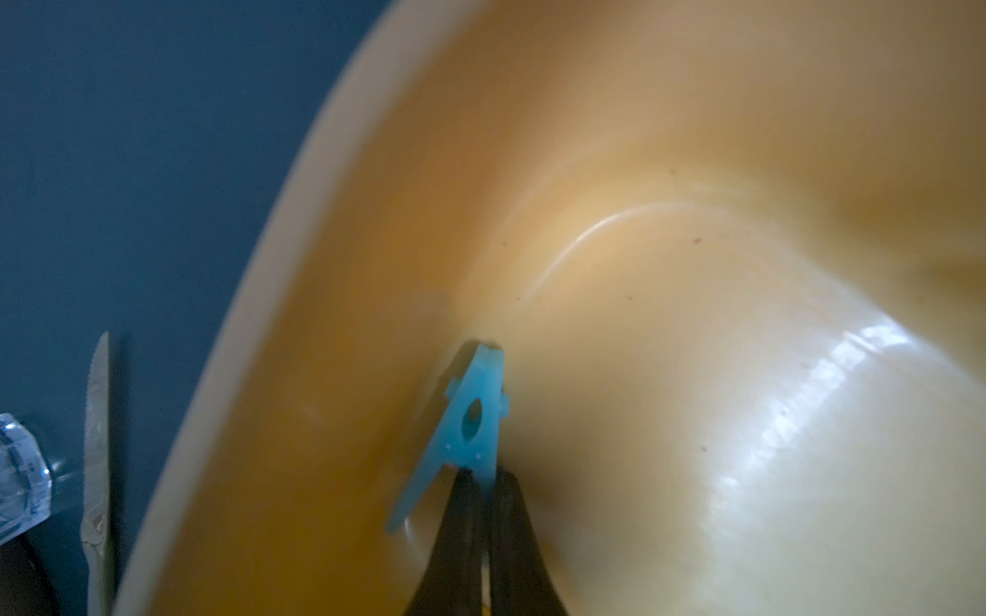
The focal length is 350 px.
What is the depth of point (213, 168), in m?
0.117
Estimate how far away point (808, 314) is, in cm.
6.6
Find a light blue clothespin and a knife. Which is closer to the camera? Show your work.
Light blue clothespin: at (463, 441), depth ≈ 8.9 cm
Knife: at (94, 531), depth ≈ 18.0 cm
Depths: 8.9 < 18.0
Answer: light blue clothespin
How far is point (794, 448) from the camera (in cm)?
7.1
